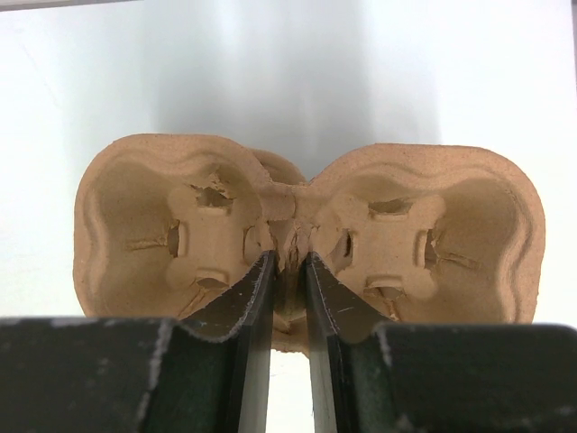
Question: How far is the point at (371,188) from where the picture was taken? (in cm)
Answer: 14.8 cm

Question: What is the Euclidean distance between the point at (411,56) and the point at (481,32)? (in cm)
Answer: 6.2 cm

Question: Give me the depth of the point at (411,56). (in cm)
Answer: 27.3 cm

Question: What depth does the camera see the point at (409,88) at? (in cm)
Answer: 27.4 cm

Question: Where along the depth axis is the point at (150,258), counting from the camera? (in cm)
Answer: 17.4 cm

